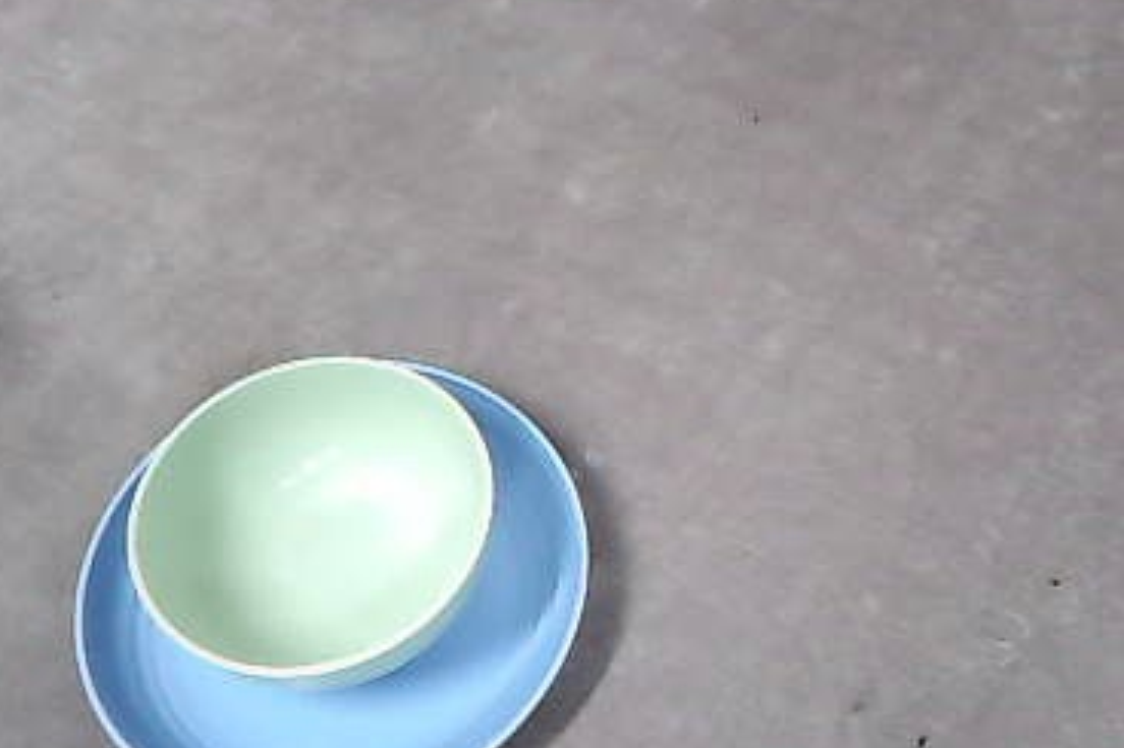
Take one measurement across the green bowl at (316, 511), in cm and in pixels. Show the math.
True span ≈ 12.8 cm
Opposite edges: (236, 669), (389, 364)
Apparent span = √((389 − 236)² + (669 − 364)²) = 341 px
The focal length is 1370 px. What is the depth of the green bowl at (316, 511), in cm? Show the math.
Distance = focal length × true span ÷ apparent span = 1370 × 12.8 ÷ 341 = 51.4 cm
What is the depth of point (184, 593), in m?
0.507
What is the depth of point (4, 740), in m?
0.533
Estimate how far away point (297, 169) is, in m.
0.658
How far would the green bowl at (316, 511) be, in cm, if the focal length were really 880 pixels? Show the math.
Distance = focal length × true span ÷ apparent span = 880 × 12.8 ÷ 341 = 33.0 cm
